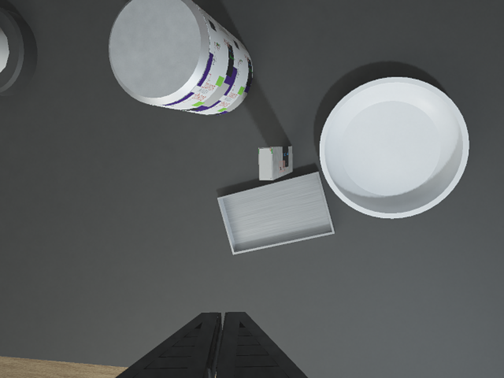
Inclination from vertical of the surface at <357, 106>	57°
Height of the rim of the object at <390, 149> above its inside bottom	0.016 meters
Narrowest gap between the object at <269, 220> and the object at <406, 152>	0.007 meters
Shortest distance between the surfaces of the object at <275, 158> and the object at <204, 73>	0.054 meters
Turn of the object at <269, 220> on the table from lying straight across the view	16°
